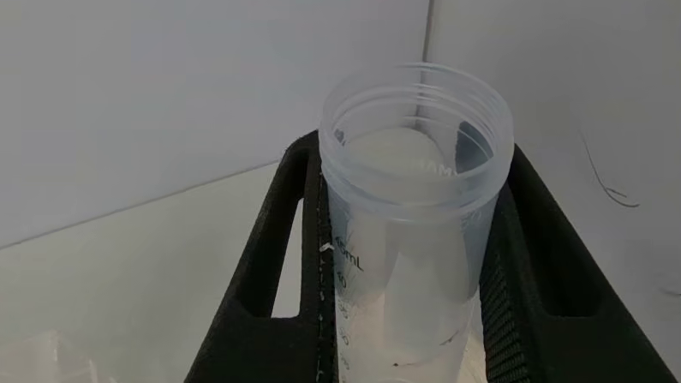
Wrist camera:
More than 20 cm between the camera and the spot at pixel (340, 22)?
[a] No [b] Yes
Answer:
b
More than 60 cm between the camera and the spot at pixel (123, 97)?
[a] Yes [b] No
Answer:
b
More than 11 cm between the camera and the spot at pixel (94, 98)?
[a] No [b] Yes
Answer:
b
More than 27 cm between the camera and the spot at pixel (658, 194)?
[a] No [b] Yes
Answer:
a
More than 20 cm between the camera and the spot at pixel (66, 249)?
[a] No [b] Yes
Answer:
b
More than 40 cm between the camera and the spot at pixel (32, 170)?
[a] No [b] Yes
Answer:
a
